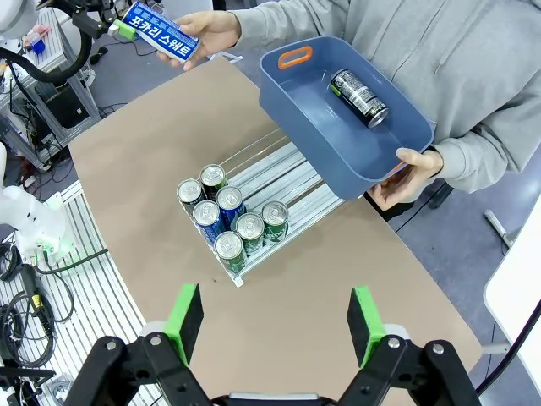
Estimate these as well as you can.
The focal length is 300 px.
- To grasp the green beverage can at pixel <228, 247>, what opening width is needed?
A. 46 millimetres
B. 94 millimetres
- A
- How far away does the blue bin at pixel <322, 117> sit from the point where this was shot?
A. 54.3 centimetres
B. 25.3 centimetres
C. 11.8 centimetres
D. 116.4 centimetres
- A
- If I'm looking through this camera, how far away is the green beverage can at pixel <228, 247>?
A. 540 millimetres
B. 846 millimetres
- A
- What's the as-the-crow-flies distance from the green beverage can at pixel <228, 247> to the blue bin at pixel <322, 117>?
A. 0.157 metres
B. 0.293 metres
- B
